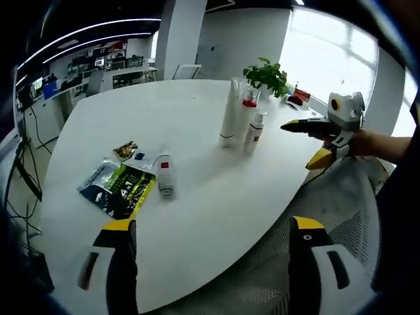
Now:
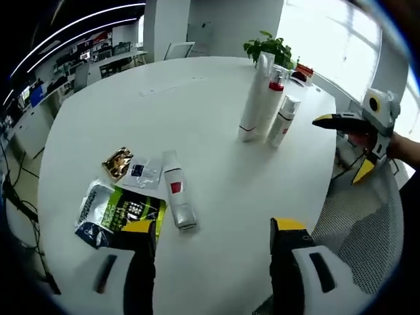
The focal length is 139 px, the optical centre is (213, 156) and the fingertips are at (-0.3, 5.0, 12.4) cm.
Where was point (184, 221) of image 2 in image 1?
[165, 185]
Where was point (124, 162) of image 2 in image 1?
[131, 150]
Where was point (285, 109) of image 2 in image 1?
[255, 121]
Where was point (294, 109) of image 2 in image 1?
[262, 120]
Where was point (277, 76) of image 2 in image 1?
[250, 95]
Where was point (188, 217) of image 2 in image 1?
[169, 183]
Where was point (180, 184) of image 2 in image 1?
[168, 163]
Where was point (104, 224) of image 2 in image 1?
[106, 187]
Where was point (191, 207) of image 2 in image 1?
[173, 180]
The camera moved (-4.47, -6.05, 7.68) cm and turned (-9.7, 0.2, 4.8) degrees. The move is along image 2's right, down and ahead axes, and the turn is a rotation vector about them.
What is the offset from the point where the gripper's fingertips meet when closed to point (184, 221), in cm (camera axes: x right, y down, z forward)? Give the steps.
In image 1: (165, 185)
Lens distortion: small
Corrected for the turn = (165, 185) rotated by (9.7, -0.2, -4.8) degrees = (167, 165)
Shift in y = 165 − 221 = -56 px
Pixels from centre = 165 − 156 = 9 px
Depth = (focal length × move down − pixels from centre × move ahead) / shift = (139 × (-6.05) − 9 × 7.68) / (-56) = (-840.95 − 69.12) / (-56) = -910.07 / (-56) = 16.3 cm
Right of the camera ≈ -3.7 cm
Down from the camera ≈ 8.4 cm
Offset = (right, down, depth) − fingertips = (-3.7, 8.4, 16.3) − (-0.3, 5.0, 12.4) = (-3.4, 3.4, 3.9) cm
Would closing now pinch that exact spot? no
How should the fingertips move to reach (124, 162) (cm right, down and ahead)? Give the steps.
In image 1: (131, 150)
Lens distortion: large, but it mostly cancels out here
Corrected for the turn = (131, 150) rotated by (9.7, -0.2, -4.8) degrees = (128, 133)
Shift in y = 133 − 162 = -29 px
Pixels from centre = 133 − 156 = -23 px
Depth = (focal length × move down − pixels from centre × move ahead) / shift = (139 × (-6.05) − (-23) × 7.68) / (-29) = (-840.95 − (-176.64)) / (-29) = -664.31 / (-29) = 22.9 cm
Right of the camera ≈ -17.2 cm
Down from the camera ≈ 1.1 cm
Offset = (right, down, depth) − fingertips = (-17.2, 1.1, 22.9) − (-0.3, 5.0, 12.4) = (-16.9, -3.9, 10.5) cm
Would closing now pinch that exact spot? no
